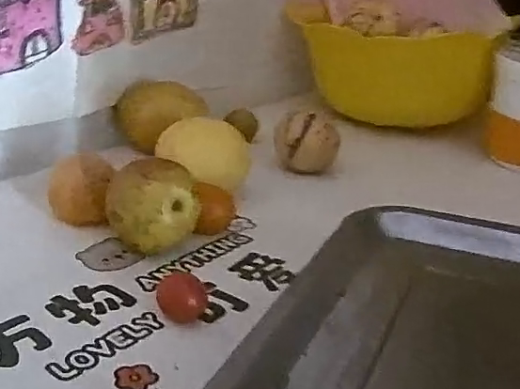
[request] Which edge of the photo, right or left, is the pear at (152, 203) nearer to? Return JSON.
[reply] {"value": "left"}
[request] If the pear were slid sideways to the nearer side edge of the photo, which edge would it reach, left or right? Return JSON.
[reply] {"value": "left"}
